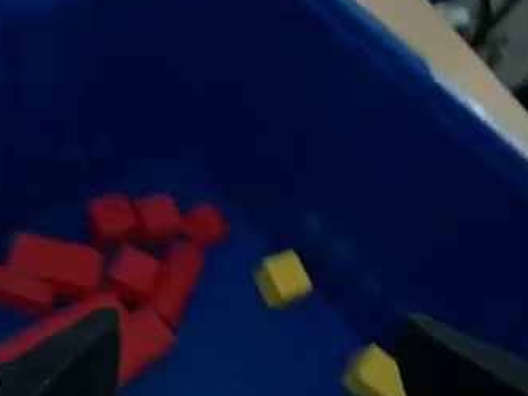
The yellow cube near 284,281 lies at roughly 0.402 m from the camera.
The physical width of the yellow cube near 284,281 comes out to 0.039 m.
